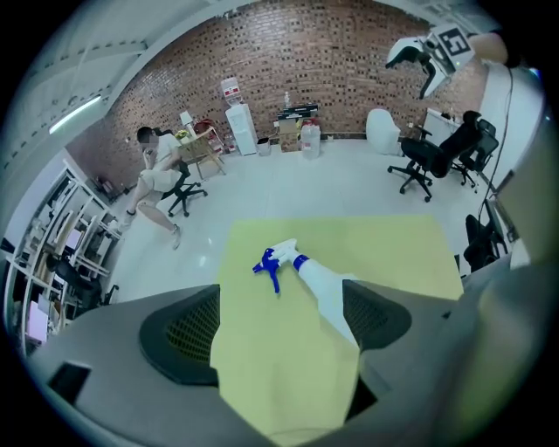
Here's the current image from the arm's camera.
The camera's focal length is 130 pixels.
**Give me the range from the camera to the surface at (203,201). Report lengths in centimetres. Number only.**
144

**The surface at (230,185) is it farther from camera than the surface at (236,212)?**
Yep.

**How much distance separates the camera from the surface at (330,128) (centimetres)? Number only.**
197

